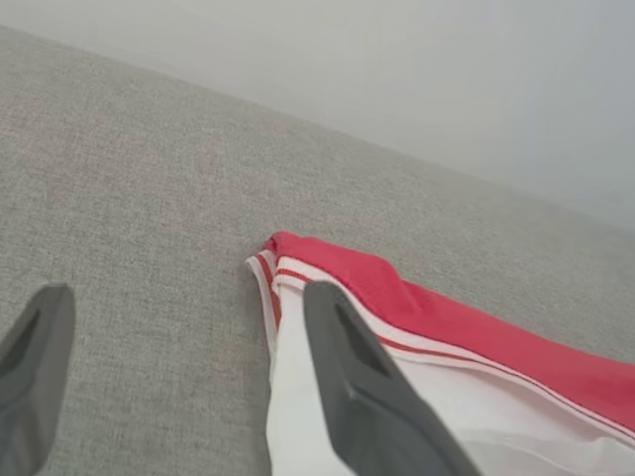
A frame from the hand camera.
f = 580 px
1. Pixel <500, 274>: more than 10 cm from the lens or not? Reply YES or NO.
YES
